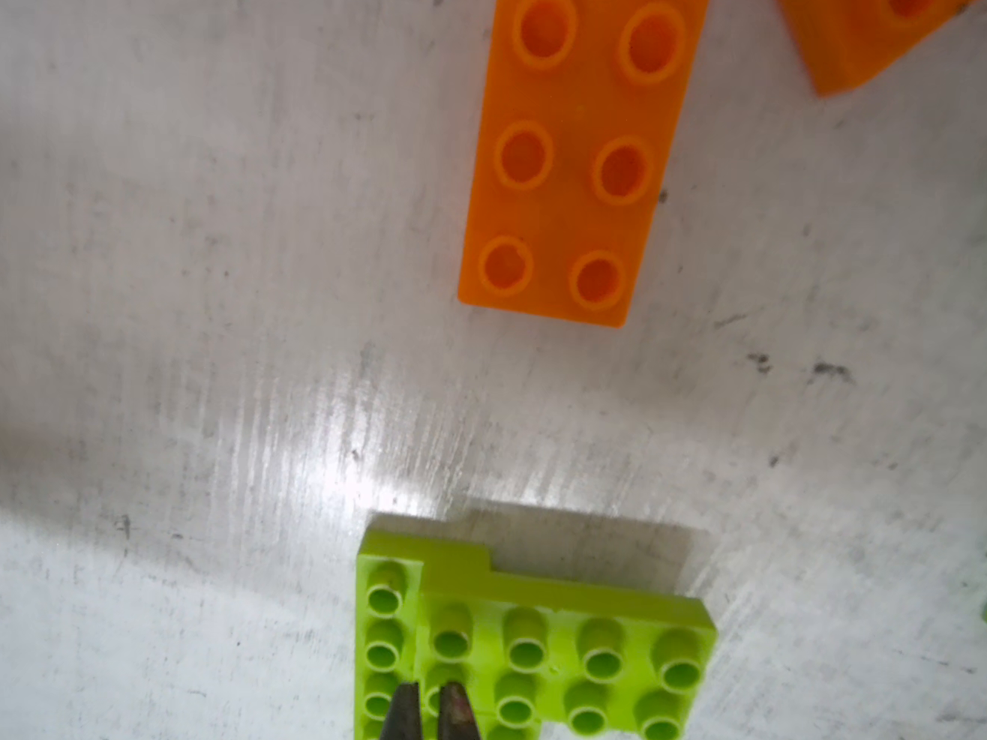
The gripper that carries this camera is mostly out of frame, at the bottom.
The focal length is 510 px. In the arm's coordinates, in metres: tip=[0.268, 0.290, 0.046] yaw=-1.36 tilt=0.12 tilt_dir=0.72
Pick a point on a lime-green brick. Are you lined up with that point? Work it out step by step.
Lime-green brick: at (592, 657)
Spot straight below the gripper: (430, 645)
Offset right in the image ≈ 0.037 m
Offset up in the image ≈ -0.004 m
Image right, in the arm's axes = (cos(yaw), sin(yaw)) = (cos(-1.36), sin(-1.36)) = (0.209, -0.978)
Image up, in the arm's axes = (-sin(yaw), cos(yaw)) = (0.978, 0.209)
Move = offset right × image right + offset up × image up = 0.037 × (0.209, -0.978) + (-0.004) × (0.978, 0.209) = (0.004, -0.037) m
Target = tip + move = (0.268, 0.290) + (0.004, -0.037) = (0.272, 0.253) m
Distance to move = √(0.004² + (-0.037)²) = 0.037 m
Lined up (within 0.02 m)? 0.037 ≥ 0.02, so no
